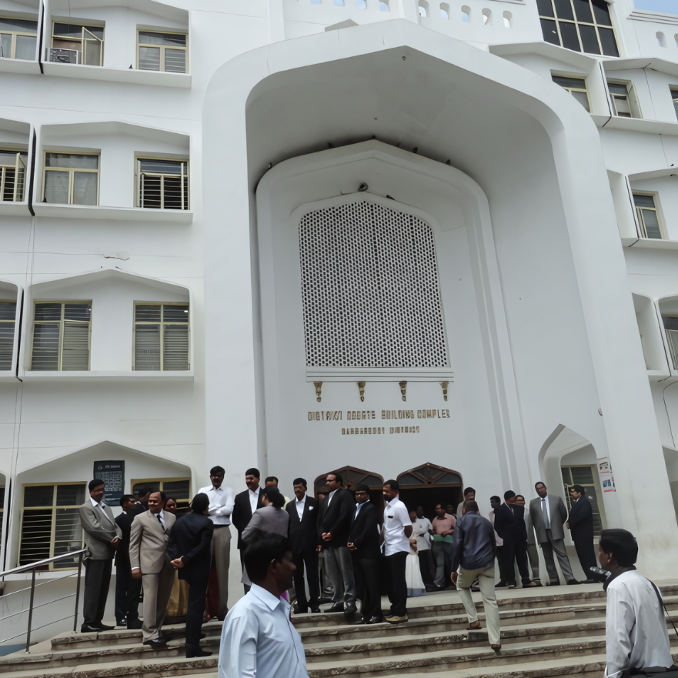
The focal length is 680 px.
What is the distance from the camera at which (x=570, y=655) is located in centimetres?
598

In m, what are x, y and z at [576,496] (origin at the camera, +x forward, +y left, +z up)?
(9.32, -3.29, -2.18)

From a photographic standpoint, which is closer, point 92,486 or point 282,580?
point 282,580

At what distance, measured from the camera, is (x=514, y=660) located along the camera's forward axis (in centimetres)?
574

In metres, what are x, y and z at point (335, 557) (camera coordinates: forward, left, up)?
(6.89, 0.04, -2.23)

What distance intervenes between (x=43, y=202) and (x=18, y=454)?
3.96 m

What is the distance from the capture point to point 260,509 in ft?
20.0

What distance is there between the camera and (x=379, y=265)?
1304 centimetres

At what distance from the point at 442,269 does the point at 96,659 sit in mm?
9652

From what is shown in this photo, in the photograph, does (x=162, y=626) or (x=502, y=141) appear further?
(x=502, y=141)

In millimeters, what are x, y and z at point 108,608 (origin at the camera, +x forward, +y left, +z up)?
(9120, 3107, -3627)

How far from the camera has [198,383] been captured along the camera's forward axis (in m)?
10.3

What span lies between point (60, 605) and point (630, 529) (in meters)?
7.73

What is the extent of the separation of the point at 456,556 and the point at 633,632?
3.03 m

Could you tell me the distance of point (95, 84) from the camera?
38.0ft

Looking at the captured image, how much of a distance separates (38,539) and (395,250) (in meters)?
7.95

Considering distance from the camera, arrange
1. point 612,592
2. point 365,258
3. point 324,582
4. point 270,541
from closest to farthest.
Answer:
point 270,541 < point 612,592 < point 324,582 < point 365,258

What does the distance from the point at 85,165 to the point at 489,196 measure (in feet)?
24.7

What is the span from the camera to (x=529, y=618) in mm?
6861

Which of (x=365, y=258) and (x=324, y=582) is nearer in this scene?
(x=324, y=582)

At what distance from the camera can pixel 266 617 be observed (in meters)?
2.32

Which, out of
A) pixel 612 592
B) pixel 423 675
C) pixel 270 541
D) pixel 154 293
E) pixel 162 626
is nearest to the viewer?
pixel 270 541

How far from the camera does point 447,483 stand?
472 inches
